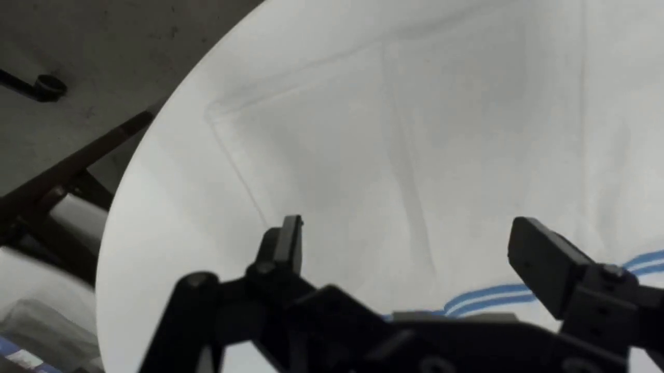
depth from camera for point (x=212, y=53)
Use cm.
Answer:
28.3
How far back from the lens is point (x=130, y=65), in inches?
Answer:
41.5
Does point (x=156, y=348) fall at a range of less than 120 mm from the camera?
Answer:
yep
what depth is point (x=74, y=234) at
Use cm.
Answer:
71.3
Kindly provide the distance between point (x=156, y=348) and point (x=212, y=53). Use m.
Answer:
0.246
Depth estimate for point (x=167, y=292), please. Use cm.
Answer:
37.9
